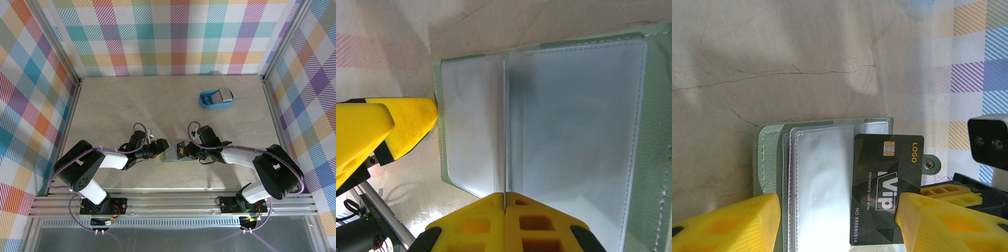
1. Lateral shift needed to align the end effector with the dark credit card located at (x=887, y=183)? Reply in plain English.
I'd say 1.4 in right.
